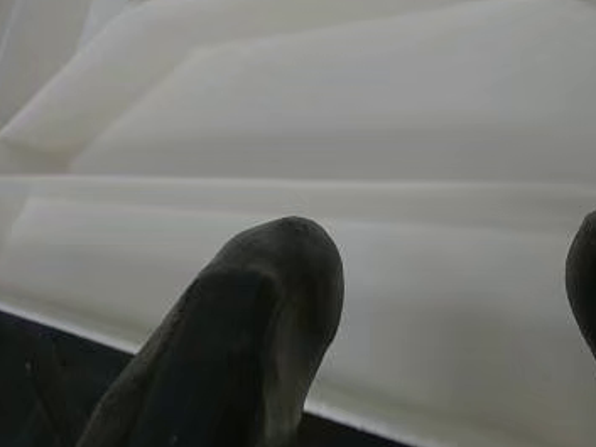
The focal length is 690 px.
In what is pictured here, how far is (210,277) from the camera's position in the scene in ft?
0.256

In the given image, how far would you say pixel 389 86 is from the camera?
0.537 ft

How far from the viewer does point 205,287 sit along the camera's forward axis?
7.6 centimetres

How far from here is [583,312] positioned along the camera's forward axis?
9.1cm

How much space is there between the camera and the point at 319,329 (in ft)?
0.298

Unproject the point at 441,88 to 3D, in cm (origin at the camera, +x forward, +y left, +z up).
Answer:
(15.4, -3.3, 3.1)

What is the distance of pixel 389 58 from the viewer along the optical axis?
0.546 ft

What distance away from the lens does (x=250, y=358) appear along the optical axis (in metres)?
0.066

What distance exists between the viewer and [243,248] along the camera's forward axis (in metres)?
0.086

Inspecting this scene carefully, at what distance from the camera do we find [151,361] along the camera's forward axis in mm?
67
